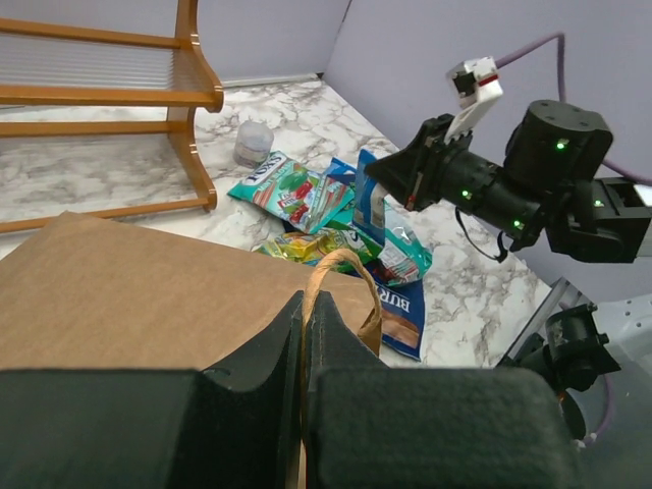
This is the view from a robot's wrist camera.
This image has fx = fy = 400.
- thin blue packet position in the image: x=369, y=202
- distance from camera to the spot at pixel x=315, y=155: 0.765 metres
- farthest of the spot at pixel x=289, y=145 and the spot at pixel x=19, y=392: the spot at pixel x=289, y=145
